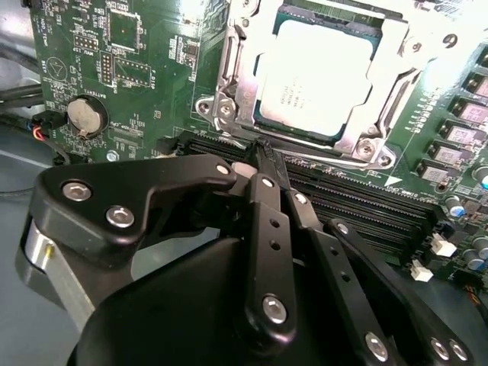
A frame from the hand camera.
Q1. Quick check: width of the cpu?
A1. My estimate is 4.6 cm.

